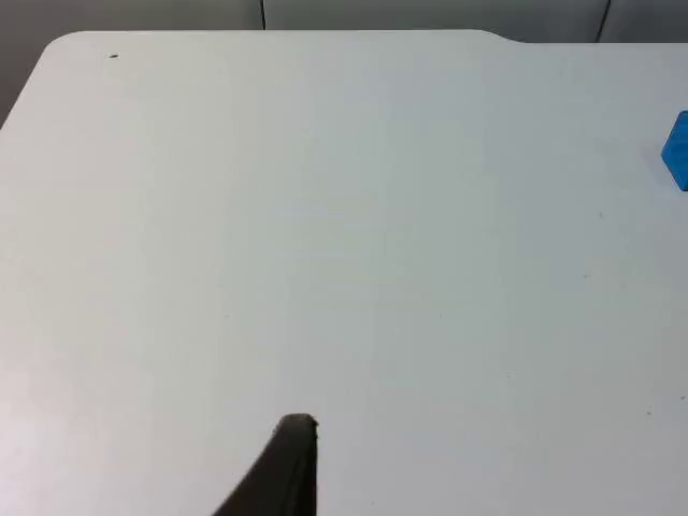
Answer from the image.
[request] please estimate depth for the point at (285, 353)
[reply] 470 millimeters
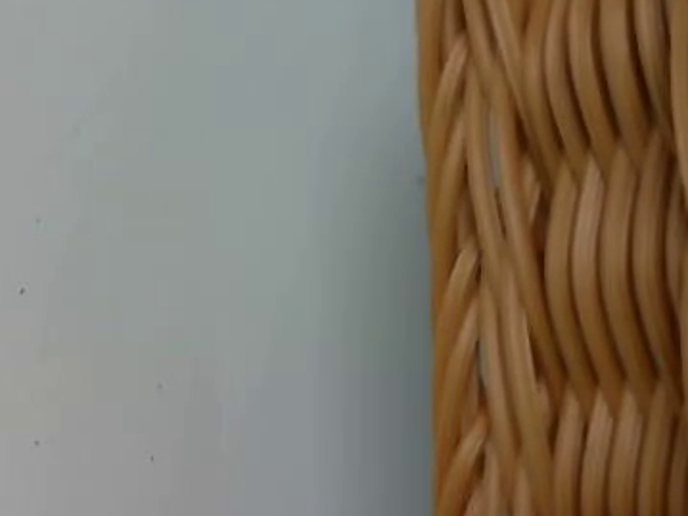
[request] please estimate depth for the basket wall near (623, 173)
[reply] 130 millimeters
